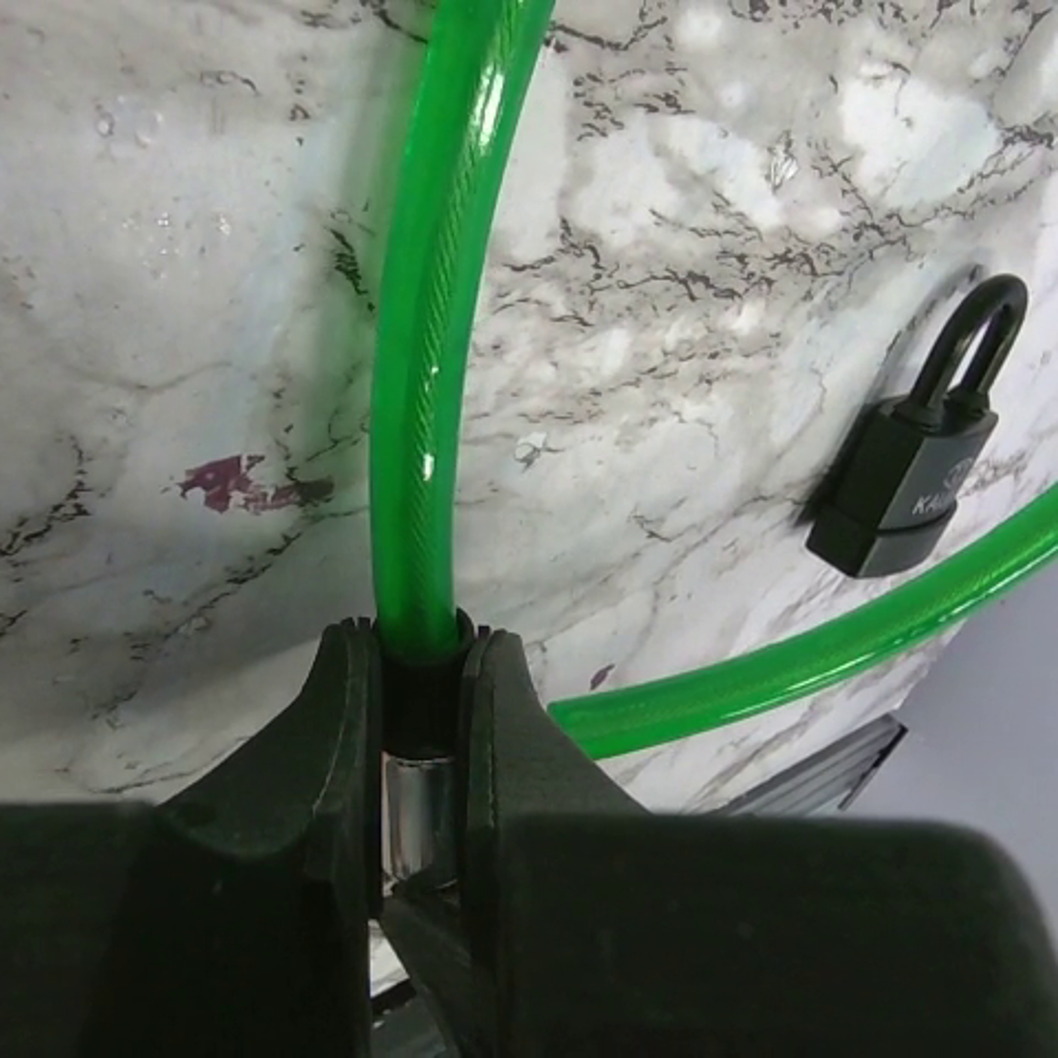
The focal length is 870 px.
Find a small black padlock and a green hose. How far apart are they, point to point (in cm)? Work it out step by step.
Small black padlock: pixel (911, 452), depth: about 23.9 cm
Green hose: pixel (483, 45), depth: about 9.7 cm
Difference across the image: about 12.5 cm
Depth difference = 23.9 - 9.7 = 14.2 cm
Straight-line distance = sqrt(difference across the image^2 + depth difference^2) = sqrt(12.5^2 + 14.2^2) = 18.9 cm
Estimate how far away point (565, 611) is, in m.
0.209
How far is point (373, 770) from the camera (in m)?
0.085
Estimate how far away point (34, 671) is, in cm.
12.0
